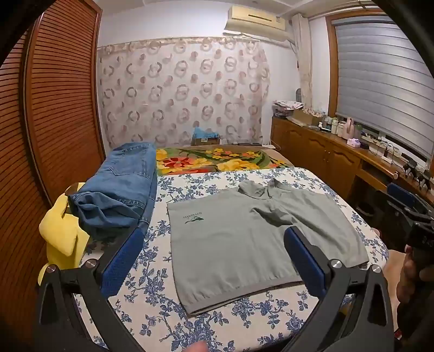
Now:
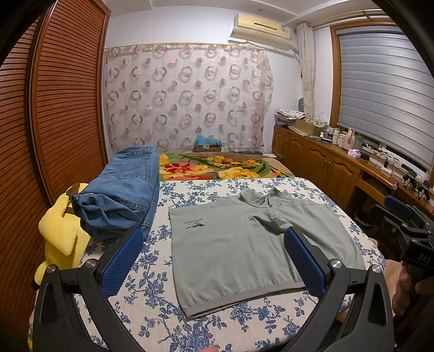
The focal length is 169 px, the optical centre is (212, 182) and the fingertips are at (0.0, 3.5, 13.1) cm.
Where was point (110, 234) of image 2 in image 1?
[109, 233]
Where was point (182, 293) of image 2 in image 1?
[183, 289]
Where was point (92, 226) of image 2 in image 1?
[90, 225]
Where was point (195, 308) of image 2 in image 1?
[196, 305]
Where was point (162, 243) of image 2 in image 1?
[161, 239]
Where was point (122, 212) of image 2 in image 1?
[119, 209]
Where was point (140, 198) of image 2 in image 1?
[137, 194]
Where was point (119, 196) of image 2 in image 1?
[116, 193]
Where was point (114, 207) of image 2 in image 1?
[112, 205]
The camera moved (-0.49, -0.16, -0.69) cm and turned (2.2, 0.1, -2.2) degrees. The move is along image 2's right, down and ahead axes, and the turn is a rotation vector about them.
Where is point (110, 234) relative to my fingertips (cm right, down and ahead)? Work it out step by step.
In image 1: (109, 233)
Lens distortion: too large to triangulate
Estimated depth ≈ 26.0 cm
Right of the camera ≈ -18.9 cm
Down from the camera ≈ 9.7 cm
From the fingertips = (right, down, depth) - fingertips = (-18.9, 9.7, 26.0) - (0.0, 3.5, 13.1) = (-18.9, 6.2, 12.9) cm
Would the fingertips close on that exact spot? no
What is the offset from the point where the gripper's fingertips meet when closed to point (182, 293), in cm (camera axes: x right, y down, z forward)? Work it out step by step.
In image 1: (183, 289)
Lens distortion: too large to triangulate
Estimated depth ≈ 20.1 cm
Right of the camera ≈ -4.3 cm
Down from the camera ≈ 16.0 cm
From the fingertips = (right, down, depth) - fingertips = (-4.3, 16.0, 20.1) - (0.0, 3.5, 13.1) = (-4.3, 12.5, 7.0) cm
Would the fingertips close on that exact spot? no
